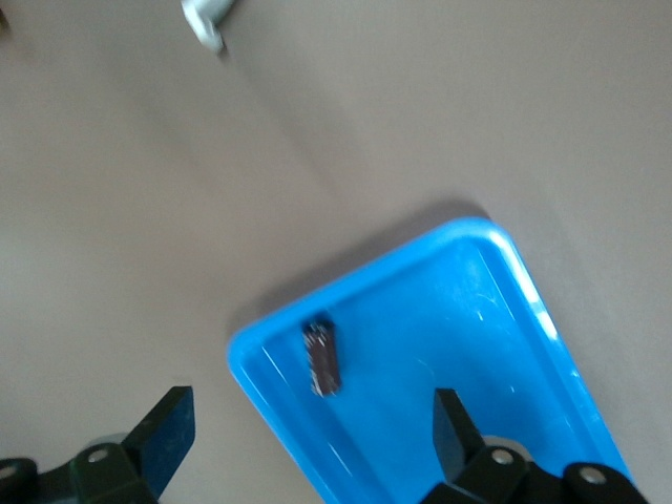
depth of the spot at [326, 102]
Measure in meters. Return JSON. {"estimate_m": 0.315}
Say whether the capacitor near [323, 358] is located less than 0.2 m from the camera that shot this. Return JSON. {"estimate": false}
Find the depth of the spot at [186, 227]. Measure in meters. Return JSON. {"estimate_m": 0.362}
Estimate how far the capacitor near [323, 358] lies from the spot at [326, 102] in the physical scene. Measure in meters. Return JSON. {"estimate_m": 0.210}
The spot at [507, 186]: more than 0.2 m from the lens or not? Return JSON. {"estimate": true}
